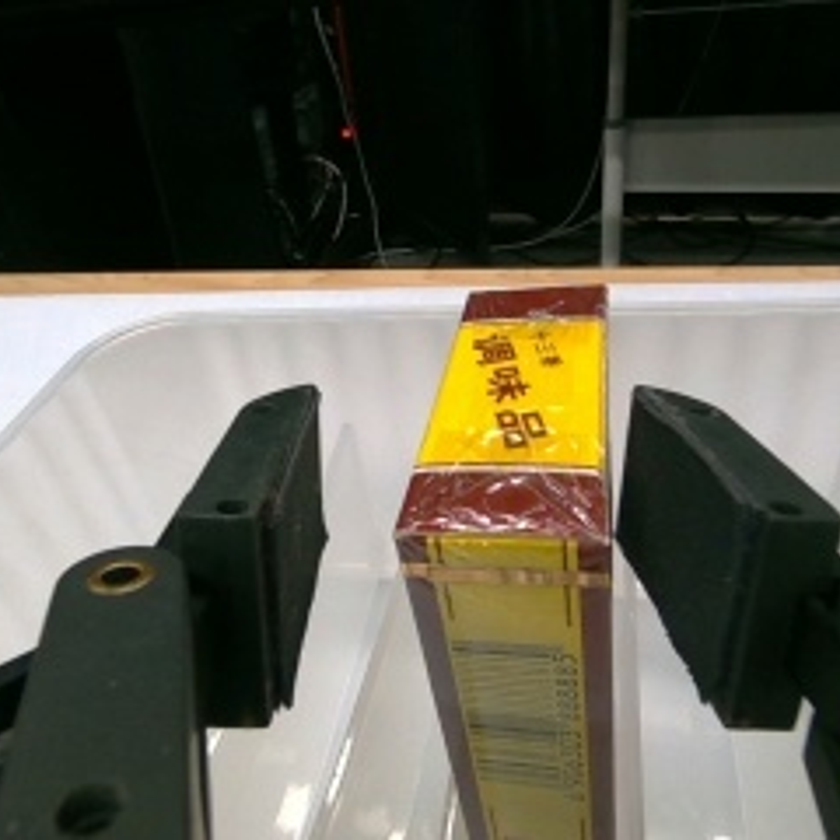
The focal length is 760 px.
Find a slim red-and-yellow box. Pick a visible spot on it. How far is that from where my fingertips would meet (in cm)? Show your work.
Where the fingertips would meet: pixel (468, 463), depth ≈ 11.2 cm
Slim red-and-yellow box: pixel (505, 516), depth ≈ 8.9 cm
Ahead = object depth - fingertip depth = 8.9 - 11.2 = -2.3 cm
Right of the fingertips ≈ 0.3 cm
Down from the fingertips ≈ 0.5 cm
Total distance = √(ahead² + right² + down²) = √((-2.3)² + 0.3² + 0.5²) = 2.4 cm
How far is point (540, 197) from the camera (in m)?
1.895
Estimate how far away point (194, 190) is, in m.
1.383
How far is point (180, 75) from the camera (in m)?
1.298
